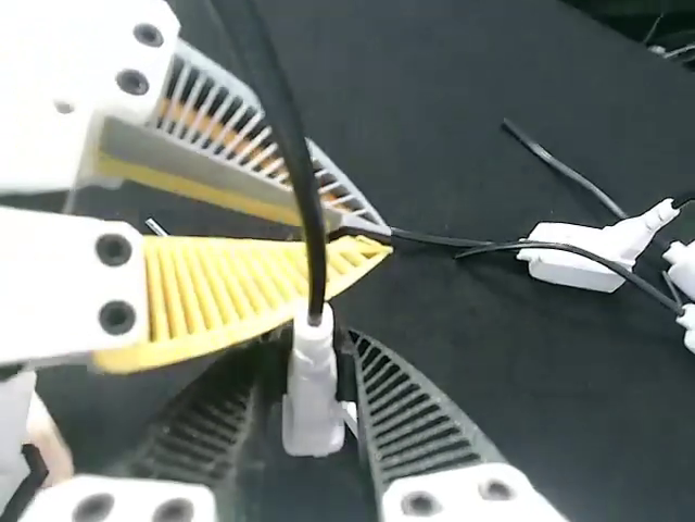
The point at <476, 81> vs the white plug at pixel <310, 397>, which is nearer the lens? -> white plug at pixel <310, 397>
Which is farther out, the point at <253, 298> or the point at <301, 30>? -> point at <301, 30>
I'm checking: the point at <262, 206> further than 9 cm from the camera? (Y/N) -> Y.
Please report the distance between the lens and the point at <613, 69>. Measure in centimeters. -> 37.8
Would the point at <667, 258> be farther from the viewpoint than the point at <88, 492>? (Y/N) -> Y.
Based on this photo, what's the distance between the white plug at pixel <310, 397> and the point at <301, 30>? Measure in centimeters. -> 33.1
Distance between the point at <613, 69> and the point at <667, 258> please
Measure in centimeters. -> 17.8
